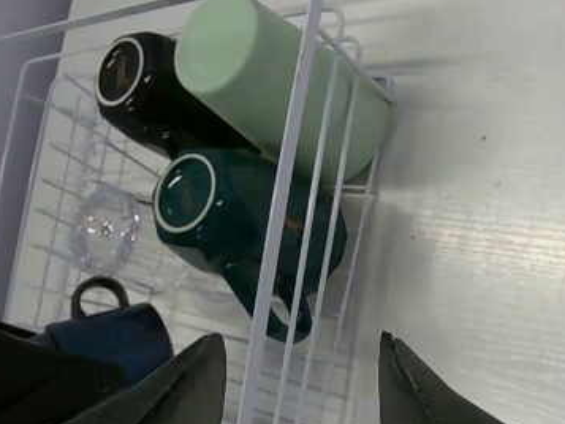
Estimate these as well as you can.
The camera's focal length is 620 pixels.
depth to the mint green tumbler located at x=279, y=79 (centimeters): 35
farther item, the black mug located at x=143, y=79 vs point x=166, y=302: point x=166, y=302
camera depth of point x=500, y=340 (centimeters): 35
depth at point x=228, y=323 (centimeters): 50
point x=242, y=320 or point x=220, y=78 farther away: point x=242, y=320
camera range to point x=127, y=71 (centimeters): 42
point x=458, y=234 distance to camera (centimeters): 38
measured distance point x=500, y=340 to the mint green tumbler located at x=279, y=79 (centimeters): 20
